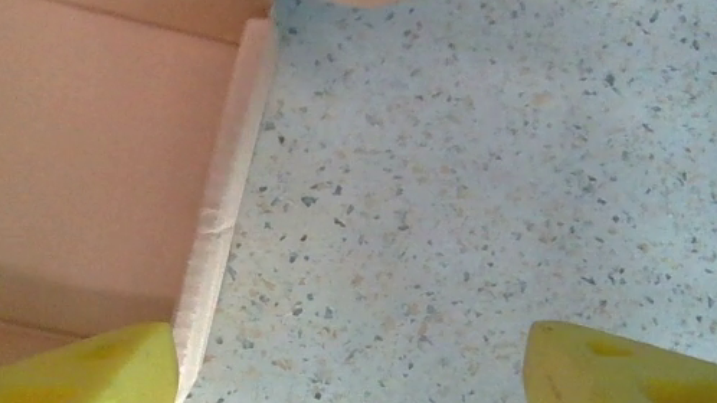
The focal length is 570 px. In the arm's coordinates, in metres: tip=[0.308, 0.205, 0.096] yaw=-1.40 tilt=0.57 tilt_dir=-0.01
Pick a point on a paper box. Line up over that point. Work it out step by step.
Paper box: pixel (53, 123)
Going straight down, the gripper lands at: (317, 276)
Offset right in the picture ~ -0.082 m
Offset up in the picture ~ 0.049 m
Picture right, in the arm's axes = (cos(yaw), sin(yaw)) = (cos(-1.40), sin(-1.40)) = (0.170, -0.985)
Picture up, in the arm's axes = (-sin(yaw), cos(yaw)) = (0.985, 0.170)
Move = offset right * picture right + offset up * picture up = -0.082 * (0.170, -0.985) + 0.049 * (0.985, 0.170) = (0.034, 0.089) m
New position = tip + move = (0.308, 0.205) + (0.034, 0.089) = (0.342, 0.294) m
Length of the move = sqrt(0.034**2 + 0.089**2) = 0.095 m
Lined up before moving (within 0.02 m)? 0.095 >= 0.02, so no
